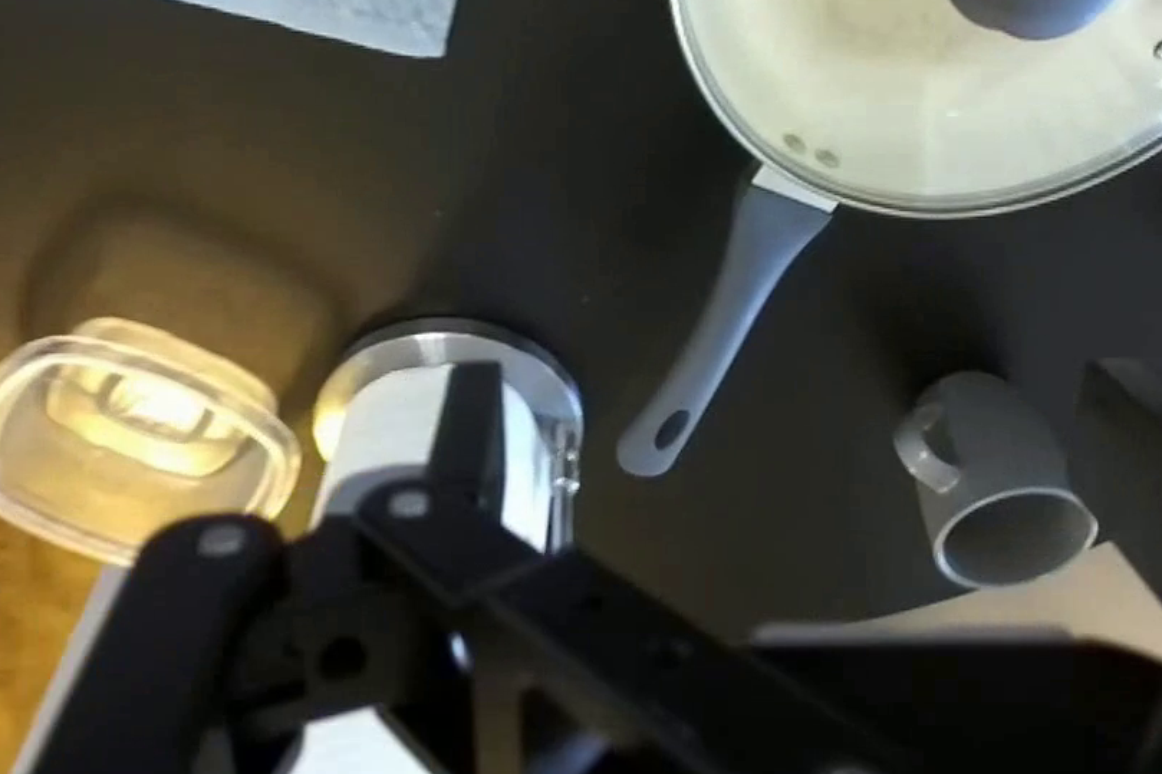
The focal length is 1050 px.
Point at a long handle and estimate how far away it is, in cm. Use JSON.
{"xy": [738, 315], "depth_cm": 50.8}
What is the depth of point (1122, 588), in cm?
76.4
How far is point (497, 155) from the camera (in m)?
0.536
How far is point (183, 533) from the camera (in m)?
0.106
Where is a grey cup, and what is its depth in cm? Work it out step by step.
Position in the image: (1001, 471)
Opposite edges: (940, 381), (1035, 580)
Apparent span = sqrt((1035 - 940)^2 + (580 - 381)^2) = 221 px
Real span ≈ 11.9 cm
Depth = focal length * real span / apparent span = 1050 * 11.9 / 221 = 56.5 cm
